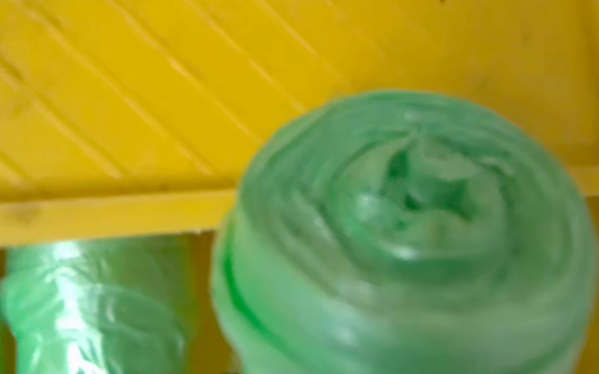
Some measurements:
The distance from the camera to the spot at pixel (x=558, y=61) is 11 centimeters.
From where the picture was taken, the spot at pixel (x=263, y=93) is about 10 centimeters away.
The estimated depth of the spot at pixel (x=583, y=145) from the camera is 11 centimeters.
